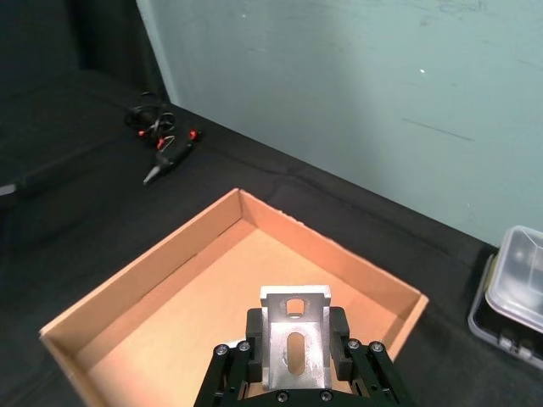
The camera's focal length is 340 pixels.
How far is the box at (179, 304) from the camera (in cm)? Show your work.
True size ~ 25.1 cm
Opposite edges: (40, 338), (366, 261)
Size in pixels = sqrt((366 - 40)**2 + (338 - 261)**2) = 335 px
Distance = focal length * true size / size in pixels = 340 * 25.1 / 335 = 25.5 cm
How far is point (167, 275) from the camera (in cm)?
31.2
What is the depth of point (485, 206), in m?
0.601
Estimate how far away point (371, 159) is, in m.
0.715
